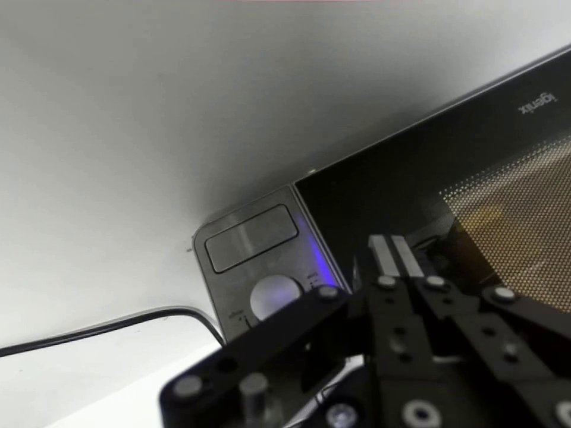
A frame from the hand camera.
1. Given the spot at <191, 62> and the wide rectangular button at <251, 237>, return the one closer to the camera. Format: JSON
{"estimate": "spot at <191, 62>"}
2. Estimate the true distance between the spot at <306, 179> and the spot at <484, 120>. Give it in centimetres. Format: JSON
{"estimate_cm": 13.0}
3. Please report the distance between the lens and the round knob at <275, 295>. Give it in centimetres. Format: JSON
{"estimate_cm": 23.9}
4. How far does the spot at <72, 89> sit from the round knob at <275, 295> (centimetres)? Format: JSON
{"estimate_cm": 14.5}
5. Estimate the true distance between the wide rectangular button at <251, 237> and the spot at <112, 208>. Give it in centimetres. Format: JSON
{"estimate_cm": 8.5}
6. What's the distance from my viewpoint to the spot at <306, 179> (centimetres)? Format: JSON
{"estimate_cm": 28.0}
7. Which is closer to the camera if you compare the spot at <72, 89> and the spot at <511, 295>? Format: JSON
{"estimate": "spot at <511, 295>"}
